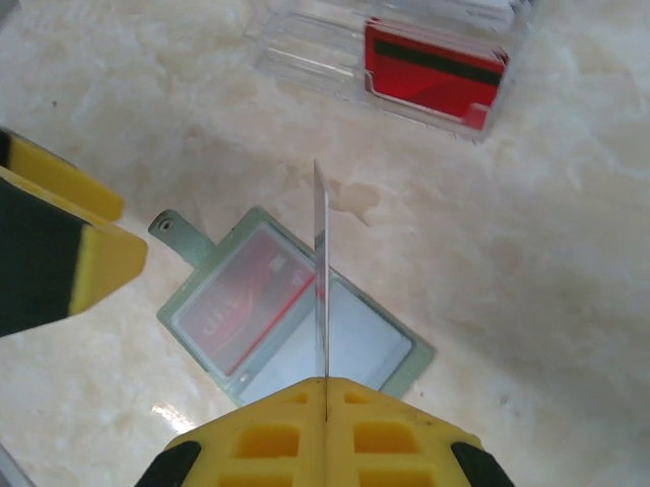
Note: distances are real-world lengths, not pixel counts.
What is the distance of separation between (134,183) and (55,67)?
0.578 feet

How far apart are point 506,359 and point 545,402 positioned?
0.096 feet

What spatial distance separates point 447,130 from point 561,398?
7.23 inches

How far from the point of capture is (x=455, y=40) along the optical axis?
239mm

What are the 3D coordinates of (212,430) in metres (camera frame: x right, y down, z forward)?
(-0.019, 0.031, 0.067)

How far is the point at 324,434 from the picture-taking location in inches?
2.58

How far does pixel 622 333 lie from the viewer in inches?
8.78

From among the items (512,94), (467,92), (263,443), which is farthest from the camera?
(512,94)

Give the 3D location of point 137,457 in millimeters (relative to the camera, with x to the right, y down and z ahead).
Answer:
(-120, 134, 253)

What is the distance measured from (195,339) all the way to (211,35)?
0.890ft

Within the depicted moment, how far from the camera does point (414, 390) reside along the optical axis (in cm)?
23.5

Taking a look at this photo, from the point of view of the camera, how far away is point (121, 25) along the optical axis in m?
0.386

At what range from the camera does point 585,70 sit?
27.7cm

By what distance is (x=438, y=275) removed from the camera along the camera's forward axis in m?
0.253

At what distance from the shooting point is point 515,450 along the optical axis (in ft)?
0.706

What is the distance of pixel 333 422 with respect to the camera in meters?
0.070

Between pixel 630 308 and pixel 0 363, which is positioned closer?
pixel 630 308

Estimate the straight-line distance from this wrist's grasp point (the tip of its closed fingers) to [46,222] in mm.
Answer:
107

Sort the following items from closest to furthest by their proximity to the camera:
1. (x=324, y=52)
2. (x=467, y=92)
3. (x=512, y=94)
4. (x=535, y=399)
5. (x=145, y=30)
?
(x=535, y=399) → (x=467, y=92) → (x=512, y=94) → (x=324, y=52) → (x=145, y=30)

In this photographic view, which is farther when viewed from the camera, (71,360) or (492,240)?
(71,360)

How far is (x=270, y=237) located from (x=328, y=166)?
68mm

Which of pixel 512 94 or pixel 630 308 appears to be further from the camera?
pixel 512 94

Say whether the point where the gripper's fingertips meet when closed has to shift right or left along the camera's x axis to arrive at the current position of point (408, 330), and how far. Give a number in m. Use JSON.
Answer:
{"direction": "right", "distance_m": 0.050}

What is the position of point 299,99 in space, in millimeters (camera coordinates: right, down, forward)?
(-21, -118, 317)

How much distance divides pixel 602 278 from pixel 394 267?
0.122 meters

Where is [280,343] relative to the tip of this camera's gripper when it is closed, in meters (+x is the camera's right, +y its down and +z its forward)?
(-0.028, 0.025, 0.157)

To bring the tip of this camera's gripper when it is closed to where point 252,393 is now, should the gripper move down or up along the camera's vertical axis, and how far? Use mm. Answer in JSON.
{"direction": "down", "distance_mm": 54}
